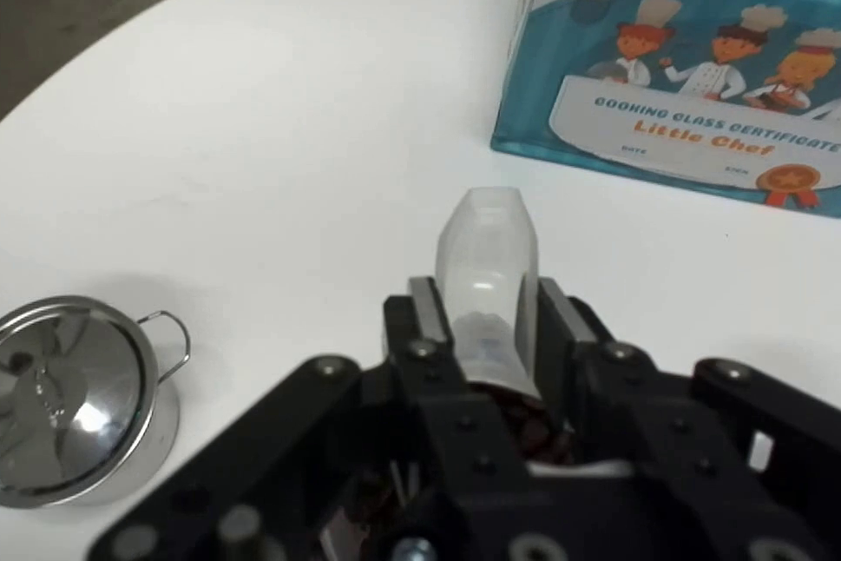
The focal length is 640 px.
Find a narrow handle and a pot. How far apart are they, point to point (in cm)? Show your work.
Narrow handle: at (159, 314), depth ≈ 38.6 cm
Pot: at (55, 427), depth ≈ 28.9 cm
Offset in the image plane ≈ 4.4 cm
Depth offset = 38.6 - 28.9 = 9.7 cm
Total distance = sqrt(offset in the image plane^2 + depth offset^2) = sqrt(4.4^2 + 9.7^2) = 10.7 cm
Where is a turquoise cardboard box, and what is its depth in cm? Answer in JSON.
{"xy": [714, 82], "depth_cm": 33.9}
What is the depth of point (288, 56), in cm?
47.1
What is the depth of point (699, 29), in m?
0.311
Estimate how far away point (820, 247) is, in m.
0.408
